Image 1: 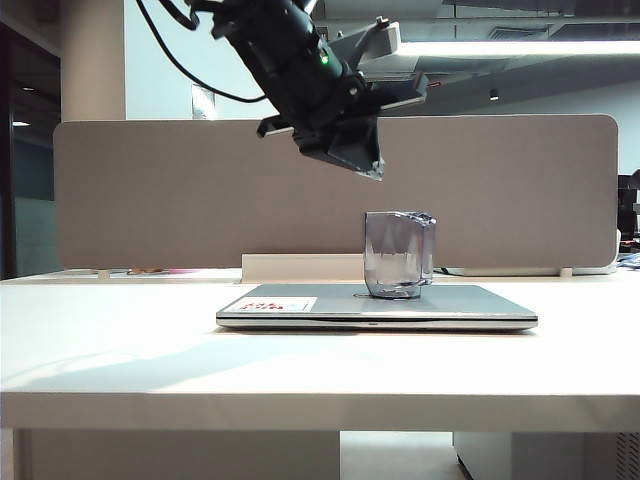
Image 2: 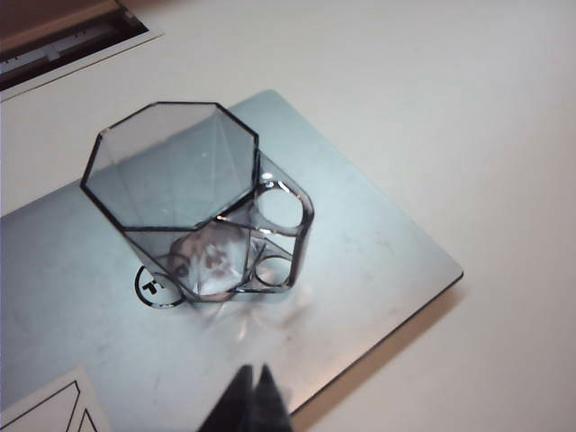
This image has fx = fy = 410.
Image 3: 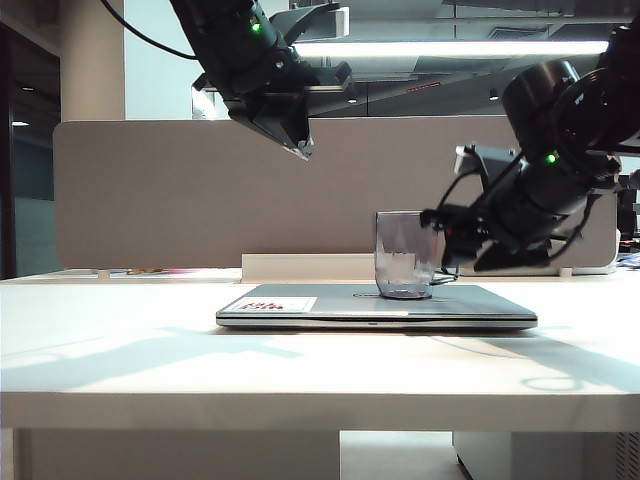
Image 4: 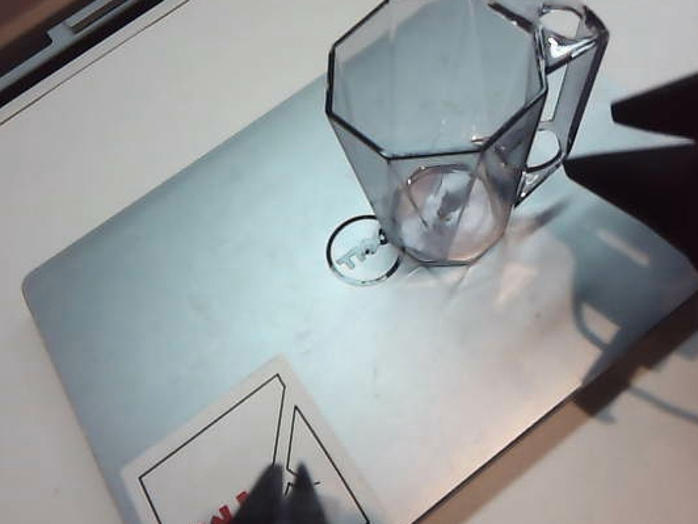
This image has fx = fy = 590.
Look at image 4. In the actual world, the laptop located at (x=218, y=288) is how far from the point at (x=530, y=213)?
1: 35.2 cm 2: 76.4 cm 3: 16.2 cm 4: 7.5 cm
3

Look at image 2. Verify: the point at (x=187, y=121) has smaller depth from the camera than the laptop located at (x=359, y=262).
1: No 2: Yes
2

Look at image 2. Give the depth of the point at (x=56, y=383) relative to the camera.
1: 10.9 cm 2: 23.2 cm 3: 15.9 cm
2

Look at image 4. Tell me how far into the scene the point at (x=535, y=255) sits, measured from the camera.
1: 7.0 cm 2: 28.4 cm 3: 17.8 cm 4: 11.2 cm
2

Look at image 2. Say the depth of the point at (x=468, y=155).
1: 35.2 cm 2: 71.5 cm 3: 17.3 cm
1

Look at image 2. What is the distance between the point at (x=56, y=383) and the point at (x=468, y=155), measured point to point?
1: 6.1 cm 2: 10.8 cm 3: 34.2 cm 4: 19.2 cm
3

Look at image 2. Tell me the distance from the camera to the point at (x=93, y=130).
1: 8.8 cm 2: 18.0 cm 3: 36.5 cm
3

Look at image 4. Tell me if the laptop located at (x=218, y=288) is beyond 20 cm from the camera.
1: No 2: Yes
2

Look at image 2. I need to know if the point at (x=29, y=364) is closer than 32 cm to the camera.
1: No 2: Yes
2

